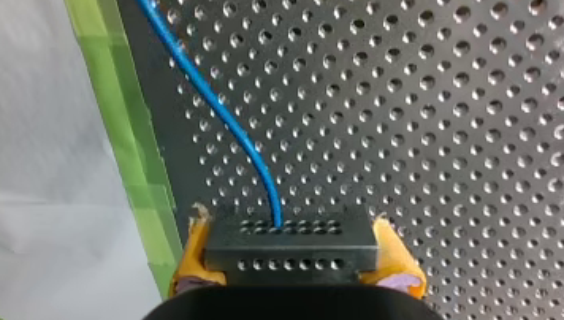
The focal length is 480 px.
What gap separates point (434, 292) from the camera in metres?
0.395

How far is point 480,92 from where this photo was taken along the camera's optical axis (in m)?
0.304

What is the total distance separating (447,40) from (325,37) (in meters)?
0.074

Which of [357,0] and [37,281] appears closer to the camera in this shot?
[357,0]

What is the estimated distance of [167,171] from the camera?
0.392 m

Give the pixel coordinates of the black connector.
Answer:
(293, 252)

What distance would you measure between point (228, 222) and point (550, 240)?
1.003 ft

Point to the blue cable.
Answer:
(205,92)

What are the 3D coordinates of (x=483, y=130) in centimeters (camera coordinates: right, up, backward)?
(13.2, 1.9, -31.3)

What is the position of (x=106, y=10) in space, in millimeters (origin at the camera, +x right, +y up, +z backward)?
(-120, 102, -330)

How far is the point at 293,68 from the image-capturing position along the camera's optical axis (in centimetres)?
32.0

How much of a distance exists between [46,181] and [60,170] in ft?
0.086

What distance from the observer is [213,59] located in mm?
330

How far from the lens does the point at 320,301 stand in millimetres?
82

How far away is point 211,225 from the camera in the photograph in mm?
123

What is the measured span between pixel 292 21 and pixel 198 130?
113mm

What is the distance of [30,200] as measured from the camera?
466mm

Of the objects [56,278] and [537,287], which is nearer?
[537,287]

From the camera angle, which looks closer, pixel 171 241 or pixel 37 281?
pixel 171 241
